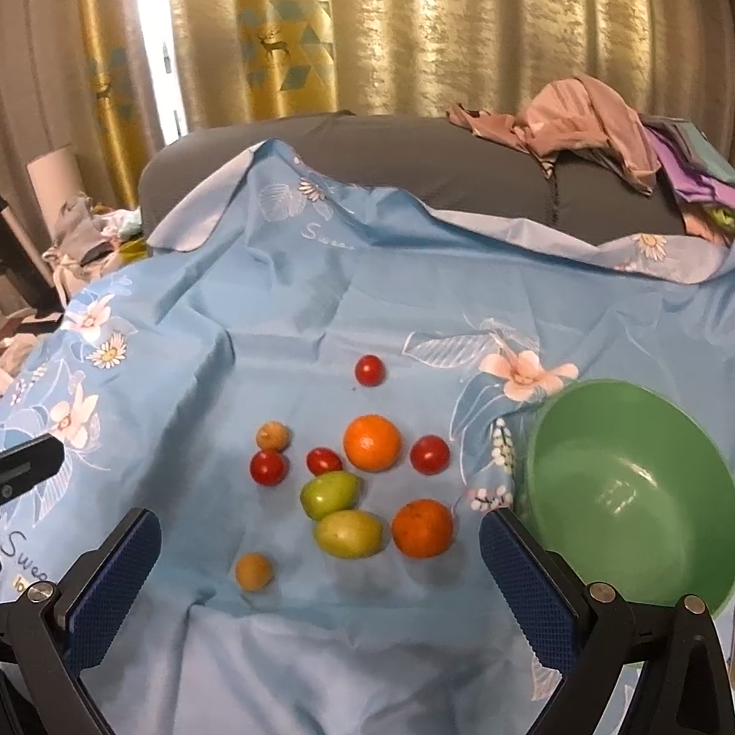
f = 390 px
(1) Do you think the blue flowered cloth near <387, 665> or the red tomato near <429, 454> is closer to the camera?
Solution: The blue flowered cloth, it seems.
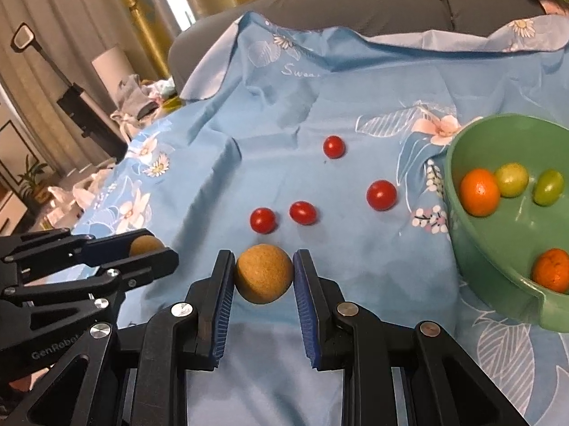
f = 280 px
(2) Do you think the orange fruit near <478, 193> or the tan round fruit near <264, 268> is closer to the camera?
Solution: The tan round fruit, it seems.
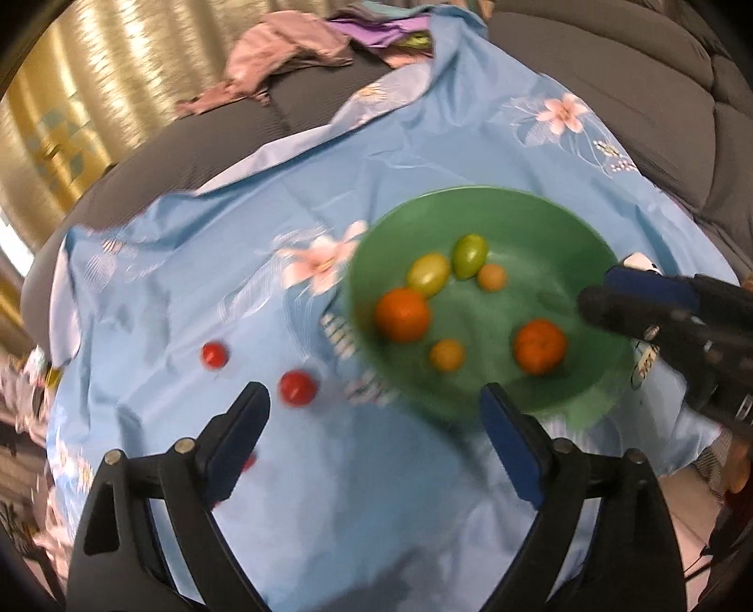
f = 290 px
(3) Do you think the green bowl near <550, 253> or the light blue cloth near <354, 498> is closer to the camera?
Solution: The light blue cloth, it seems.
